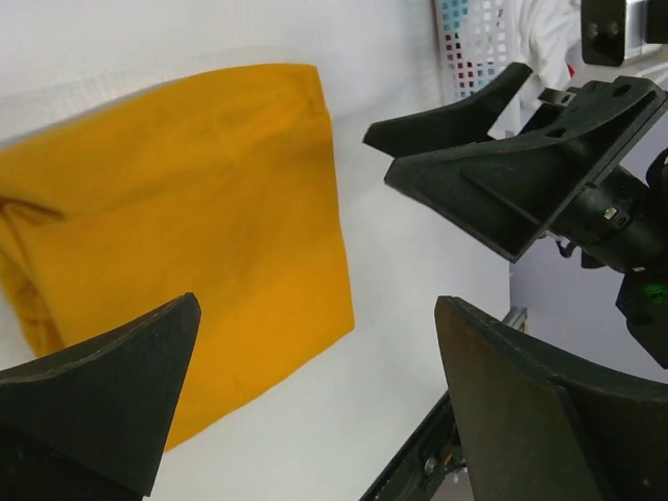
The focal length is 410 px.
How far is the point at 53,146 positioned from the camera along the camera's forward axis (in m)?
0.211

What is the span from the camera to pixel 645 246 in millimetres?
263

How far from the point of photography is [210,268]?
0.286 metres

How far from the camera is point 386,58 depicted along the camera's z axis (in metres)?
0.415

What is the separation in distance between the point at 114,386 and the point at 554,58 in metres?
0.578

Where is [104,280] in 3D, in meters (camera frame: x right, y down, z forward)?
(-0.139, 0.015, 0.243)

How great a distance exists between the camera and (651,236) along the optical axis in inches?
10.26

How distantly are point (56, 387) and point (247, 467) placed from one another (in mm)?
328

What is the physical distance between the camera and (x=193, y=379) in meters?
0.291

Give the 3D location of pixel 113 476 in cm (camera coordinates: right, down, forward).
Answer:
(-5.0, 5.0, 9.1)

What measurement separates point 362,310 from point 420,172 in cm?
25.9

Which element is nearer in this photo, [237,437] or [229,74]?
[229,74]

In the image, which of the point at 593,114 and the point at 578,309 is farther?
the point at 578,309

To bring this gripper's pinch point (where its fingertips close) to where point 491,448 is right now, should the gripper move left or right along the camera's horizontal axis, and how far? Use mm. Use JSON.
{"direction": "right", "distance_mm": 44}

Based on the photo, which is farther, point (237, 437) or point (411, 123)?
point (237, 437)

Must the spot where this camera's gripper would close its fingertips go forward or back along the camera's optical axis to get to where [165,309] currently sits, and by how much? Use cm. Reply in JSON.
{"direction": "back", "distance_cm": 2.4}

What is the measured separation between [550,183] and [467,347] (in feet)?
0.444

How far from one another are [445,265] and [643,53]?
1.194 ft

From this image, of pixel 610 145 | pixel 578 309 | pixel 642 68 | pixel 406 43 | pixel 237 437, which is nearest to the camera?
pixel 610 145

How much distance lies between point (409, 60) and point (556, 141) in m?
0.299

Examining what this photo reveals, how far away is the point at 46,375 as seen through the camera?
7.8cm

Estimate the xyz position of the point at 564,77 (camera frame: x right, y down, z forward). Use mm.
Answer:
(293, -229, 521)

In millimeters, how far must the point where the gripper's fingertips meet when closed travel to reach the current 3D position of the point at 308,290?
213

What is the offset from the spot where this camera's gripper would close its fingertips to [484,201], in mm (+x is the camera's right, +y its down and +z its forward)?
(84, -47, 65)

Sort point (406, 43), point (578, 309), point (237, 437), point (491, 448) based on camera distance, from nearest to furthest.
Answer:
point (491, 448) < point (237, 437) < point (406, 43) < point (578, 309)

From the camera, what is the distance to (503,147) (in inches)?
7.85

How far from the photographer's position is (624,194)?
0.828 feet
